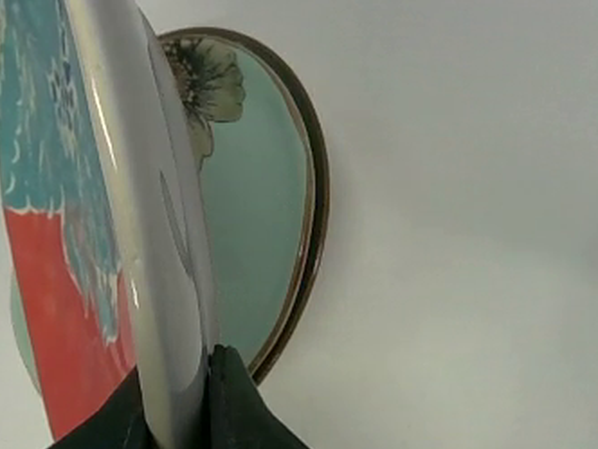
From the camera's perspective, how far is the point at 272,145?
1.029 feet

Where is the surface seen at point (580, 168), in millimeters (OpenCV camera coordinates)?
(108, -21, 289)

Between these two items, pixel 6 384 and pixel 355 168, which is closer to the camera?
pixel 355 168

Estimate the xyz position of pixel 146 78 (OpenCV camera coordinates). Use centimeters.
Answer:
(-2.5, -2.3, 11.5)

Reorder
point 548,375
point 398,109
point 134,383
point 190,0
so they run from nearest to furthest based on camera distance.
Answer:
1. point 134,383
2. point 548,375
3. point 398,109
4. point 190,0

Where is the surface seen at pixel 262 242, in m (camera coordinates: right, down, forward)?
(-0.017, 0.008, 0.315)

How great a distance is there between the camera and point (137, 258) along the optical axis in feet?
0.34

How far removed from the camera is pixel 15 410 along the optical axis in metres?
0.43

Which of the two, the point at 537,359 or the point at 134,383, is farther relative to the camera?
the point at 537,359

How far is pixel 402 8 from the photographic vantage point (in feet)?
1.12

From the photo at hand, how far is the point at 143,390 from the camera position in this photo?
0.10m

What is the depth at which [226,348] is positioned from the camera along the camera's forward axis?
0.14 meters

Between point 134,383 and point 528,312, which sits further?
point 528,312

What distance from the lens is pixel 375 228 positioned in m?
0.33

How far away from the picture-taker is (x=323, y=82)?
1.169ft

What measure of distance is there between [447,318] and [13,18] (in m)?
0.20

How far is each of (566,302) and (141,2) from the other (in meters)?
0.30

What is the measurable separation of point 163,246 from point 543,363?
0.701 feet

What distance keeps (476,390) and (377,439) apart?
0.158 ft

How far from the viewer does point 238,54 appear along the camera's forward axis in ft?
1.08

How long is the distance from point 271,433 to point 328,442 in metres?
0.24

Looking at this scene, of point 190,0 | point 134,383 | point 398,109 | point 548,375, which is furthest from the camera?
point 190,0

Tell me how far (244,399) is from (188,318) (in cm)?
1.6
